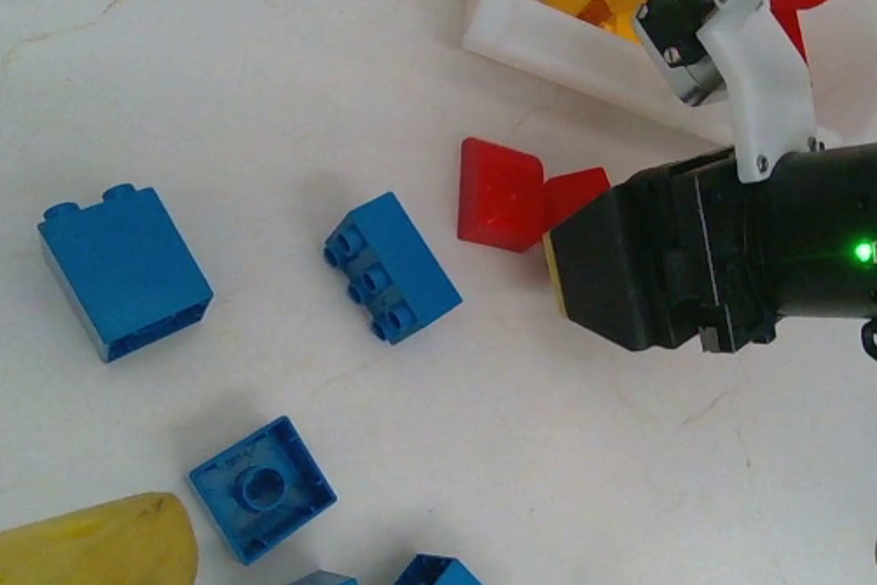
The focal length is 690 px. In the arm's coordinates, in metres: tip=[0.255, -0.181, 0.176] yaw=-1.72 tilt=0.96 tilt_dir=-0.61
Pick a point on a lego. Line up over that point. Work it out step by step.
Lego: at (264, 486)
Where the gripper would land: (290, 537)
Gap right in the image ≈ -0.008 m
Gap up in the image ≈ 0.014 m
Image right, in the arm's axes = (cos(yaw), sin(yaw)) = (cos(-1.72), sin(-1.72)) = (-0.149, -0.989)
Image up, in the arm's axes = (-sin(yaw), cos(yaw)) = (0.989, -0.149)
Move = gap right × image right + gap up × image up = -0.008 × (-0.149, -0.989) + 0.014 × (0.989, -0.149) = (0.015, 0.006) m
New position = tip + move = (0.255, -0.181) + (0.015, 0.006) = (0.270, -0.175) m
Length of the move = √(0.015² + 0.006²) = 0.016 m
Lined up to begin with (within 0.02 m)? 0.016 < 0.02, so yes
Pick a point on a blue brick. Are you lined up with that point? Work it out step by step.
Blue brick: at (395, 276)
Where the gripper would land: (290, 537)
Gap right in the image ≈ 0.024 m
Gap up in the image ≈ 0.083 m
Image right, in the arm's axes = (cos(yaw), sin(yaw)) = (cos(-1.72), sin(-1.72)) = (-0.149, -0.989)
Image up, in the arm's axes = (-sin(yaw), cos(yaw)) = (0.989, -0.149)
Move = gap right × image right + gap up × image up = 0.024 × (-0.149, -0.989) + 0.083 × (0.989, -0.149) = (0.079, -0.036) m
New position = tip + move = (0.255, -0.181) + (0.079, -0.036) = (0.334, -0.217) m
Length of the move = √(0.079² + (-0.036)²) = 0.087 m
Lined up (within 0.02 m)? 0.087 ≥ 0.02, so no
